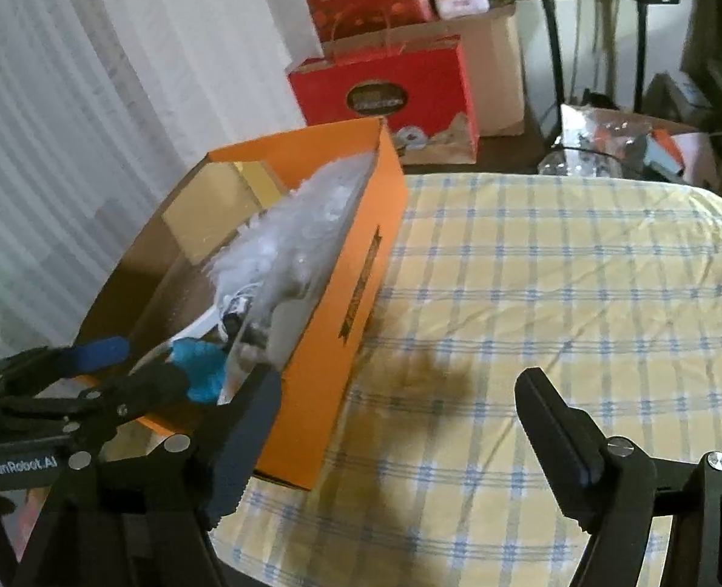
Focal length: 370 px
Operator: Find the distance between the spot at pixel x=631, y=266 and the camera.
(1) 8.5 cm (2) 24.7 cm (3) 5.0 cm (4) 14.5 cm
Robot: (2) 24.7 cm
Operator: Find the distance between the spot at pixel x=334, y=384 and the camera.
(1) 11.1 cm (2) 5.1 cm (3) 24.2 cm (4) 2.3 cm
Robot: (3) 24.2 cm
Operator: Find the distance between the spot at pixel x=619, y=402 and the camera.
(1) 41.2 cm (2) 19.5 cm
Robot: (2) 19.5 cm
